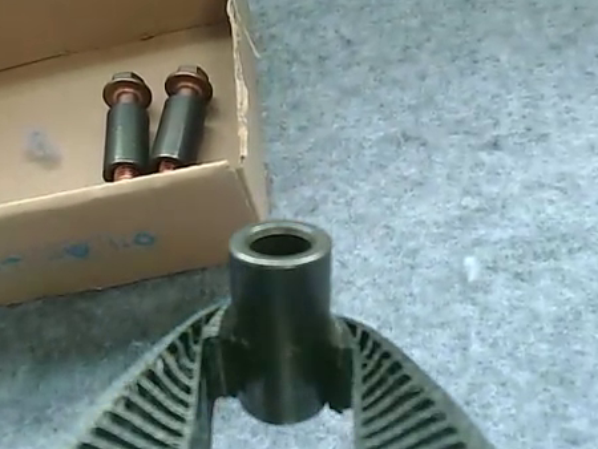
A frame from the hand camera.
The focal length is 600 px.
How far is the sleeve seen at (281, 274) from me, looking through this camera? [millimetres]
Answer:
98mm
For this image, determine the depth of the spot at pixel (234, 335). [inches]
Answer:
4.2in
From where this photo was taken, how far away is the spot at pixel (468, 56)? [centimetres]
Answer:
25.9cm
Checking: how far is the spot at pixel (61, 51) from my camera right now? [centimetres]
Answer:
30.9cm
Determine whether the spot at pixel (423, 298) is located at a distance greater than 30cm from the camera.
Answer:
no
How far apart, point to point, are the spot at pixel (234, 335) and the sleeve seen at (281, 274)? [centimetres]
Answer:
1.7cm
